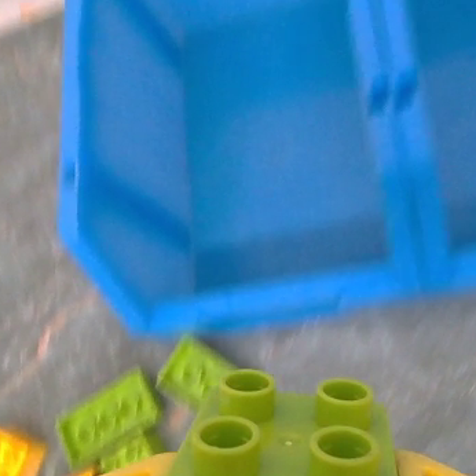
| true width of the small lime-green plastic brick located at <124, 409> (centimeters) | 3.1 |
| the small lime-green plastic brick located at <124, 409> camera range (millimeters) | 322 |
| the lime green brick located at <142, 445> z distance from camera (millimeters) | 304 |
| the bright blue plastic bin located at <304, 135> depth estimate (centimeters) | 34.0 |
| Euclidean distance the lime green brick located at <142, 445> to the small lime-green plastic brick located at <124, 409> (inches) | 1.1 |
